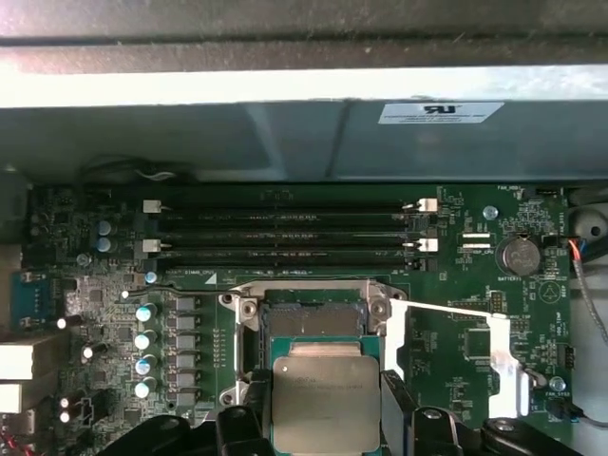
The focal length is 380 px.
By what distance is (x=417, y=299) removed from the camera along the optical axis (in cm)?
20.9

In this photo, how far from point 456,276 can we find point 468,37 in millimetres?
169

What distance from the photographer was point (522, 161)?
167 millimetres

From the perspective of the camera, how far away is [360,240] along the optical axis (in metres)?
0.207

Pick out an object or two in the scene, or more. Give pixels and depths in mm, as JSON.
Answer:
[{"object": "cpu", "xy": [325, 409], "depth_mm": 145}]

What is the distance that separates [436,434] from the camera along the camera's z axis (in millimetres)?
97

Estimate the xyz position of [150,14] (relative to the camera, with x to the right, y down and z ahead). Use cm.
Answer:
(-2.5, -3.6, 6.1)

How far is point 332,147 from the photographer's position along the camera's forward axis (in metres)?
0.141

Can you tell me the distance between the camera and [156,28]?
2.39 inches

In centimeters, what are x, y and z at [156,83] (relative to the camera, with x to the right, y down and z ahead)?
(-2.4, -2.4, 6.1)

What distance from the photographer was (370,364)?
149mm

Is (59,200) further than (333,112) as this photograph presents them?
Yes

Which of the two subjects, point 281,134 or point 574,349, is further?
point 574,349

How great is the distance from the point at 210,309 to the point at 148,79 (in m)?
0.166

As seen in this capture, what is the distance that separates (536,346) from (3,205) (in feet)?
0.909

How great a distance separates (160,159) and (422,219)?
0.432ft

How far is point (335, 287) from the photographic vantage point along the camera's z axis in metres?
0.208

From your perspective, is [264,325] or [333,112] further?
[264,325]
